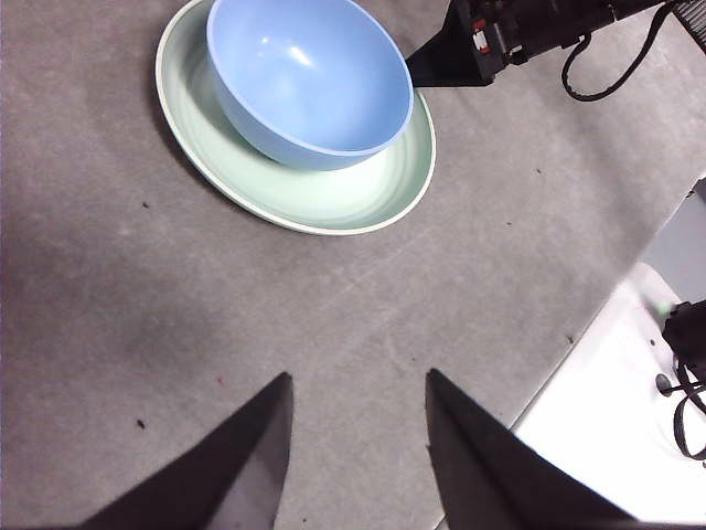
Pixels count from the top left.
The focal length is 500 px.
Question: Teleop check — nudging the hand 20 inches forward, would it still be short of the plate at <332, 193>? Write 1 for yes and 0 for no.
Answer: 0

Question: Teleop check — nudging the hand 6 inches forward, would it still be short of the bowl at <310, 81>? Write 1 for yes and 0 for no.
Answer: 1

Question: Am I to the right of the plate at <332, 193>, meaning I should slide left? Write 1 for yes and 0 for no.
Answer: 1

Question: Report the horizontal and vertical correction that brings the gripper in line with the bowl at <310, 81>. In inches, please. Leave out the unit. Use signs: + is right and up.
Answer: -1.6, +2.7

